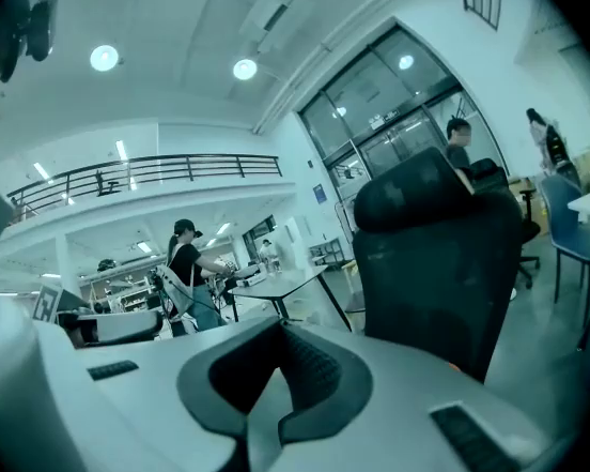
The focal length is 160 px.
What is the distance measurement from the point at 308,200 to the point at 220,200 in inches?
88.54

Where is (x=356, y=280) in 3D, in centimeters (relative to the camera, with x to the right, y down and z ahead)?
(57.7, 41.5, 144.6)

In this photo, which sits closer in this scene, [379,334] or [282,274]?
[379,334]

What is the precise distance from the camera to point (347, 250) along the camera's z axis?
3.82m

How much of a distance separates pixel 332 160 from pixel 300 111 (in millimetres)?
1846

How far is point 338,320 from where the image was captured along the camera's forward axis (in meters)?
1.74

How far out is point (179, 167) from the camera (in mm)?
2852

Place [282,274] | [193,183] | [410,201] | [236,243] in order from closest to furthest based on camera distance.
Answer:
[410,201]
[282,274]
[193,183]
[236,243]

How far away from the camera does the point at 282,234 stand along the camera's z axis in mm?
4782

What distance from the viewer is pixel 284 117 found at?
4.06 meters

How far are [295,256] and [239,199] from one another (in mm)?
2161

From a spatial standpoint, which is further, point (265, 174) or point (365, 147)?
point (265, 174)

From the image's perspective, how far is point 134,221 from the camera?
2.16m

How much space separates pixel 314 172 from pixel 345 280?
2669 millimetres

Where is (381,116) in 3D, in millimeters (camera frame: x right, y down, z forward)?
(1776, -2401, 2669)

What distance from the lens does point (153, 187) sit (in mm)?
2224

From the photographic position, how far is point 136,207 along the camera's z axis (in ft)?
6.67

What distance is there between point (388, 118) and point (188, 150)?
14.397 ft

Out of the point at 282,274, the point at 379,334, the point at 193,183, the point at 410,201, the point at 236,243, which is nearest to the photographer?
the point at 410,201

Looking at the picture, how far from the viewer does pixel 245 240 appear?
5868 millimetres

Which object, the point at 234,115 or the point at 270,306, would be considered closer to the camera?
the point at 270,306

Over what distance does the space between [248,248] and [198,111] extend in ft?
15.35

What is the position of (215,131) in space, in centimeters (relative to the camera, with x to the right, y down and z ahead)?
(-213.8, -292.1, 369.4)
